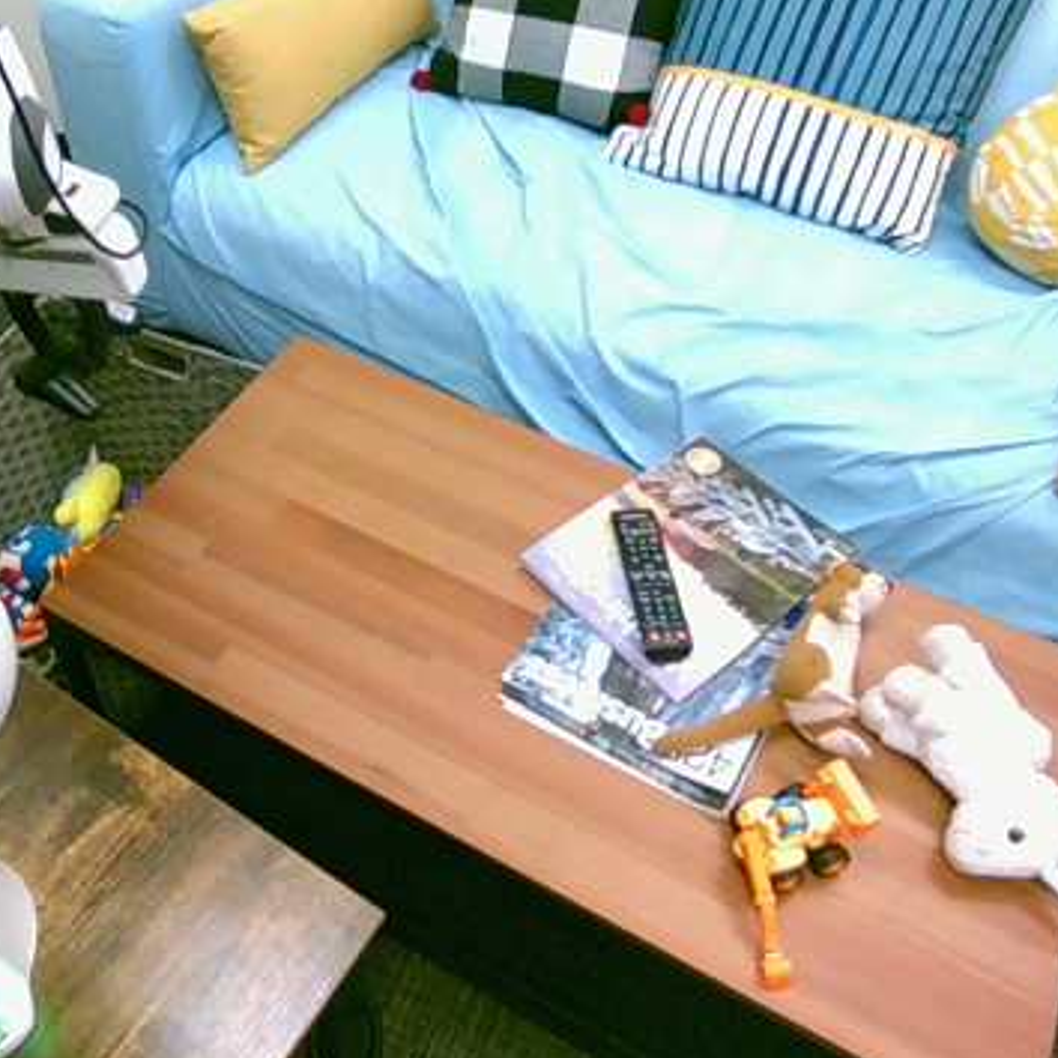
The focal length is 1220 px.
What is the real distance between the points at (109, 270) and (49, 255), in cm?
6.1
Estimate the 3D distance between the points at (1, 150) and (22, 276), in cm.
22.3
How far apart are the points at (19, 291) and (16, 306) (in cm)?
2.2
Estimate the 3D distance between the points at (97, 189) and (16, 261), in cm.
11.5
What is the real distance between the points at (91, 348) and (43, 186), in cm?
26.6
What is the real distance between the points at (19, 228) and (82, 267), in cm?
6.8
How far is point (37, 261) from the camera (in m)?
1.131
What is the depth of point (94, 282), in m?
1.129
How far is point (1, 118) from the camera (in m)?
0.946
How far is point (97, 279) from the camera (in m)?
1.125
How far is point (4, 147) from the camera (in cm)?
94.1
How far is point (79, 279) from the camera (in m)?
1.132
